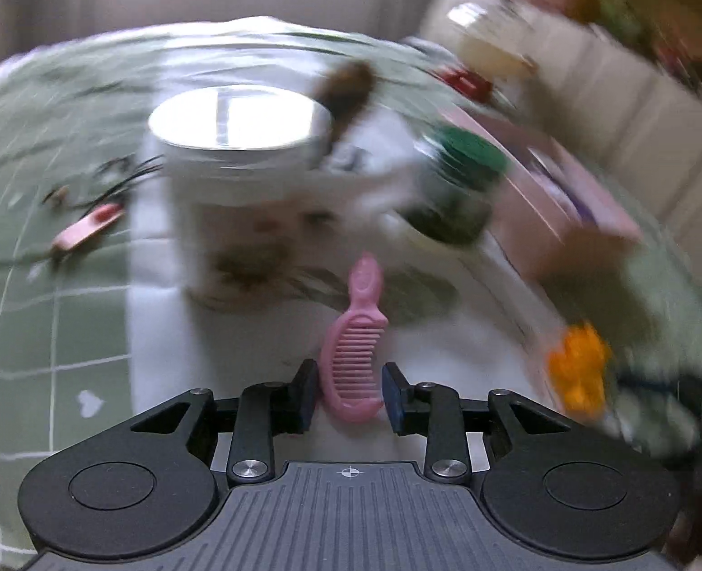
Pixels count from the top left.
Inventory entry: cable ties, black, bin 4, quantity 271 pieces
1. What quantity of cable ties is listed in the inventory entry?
271 pieces
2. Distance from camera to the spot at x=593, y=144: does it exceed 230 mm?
Yes
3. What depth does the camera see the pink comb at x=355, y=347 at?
151 mm
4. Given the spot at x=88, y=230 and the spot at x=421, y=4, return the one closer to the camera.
The spot at x=88, y=230
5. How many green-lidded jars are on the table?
There is one green-lidded jar.
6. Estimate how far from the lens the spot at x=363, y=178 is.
197 mm
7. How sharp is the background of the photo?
Blurry and out of focus.
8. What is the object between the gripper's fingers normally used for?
It is normally used for combing and tidying hair.
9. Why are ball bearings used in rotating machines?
They reduce friction between moving parts while supporting the load.
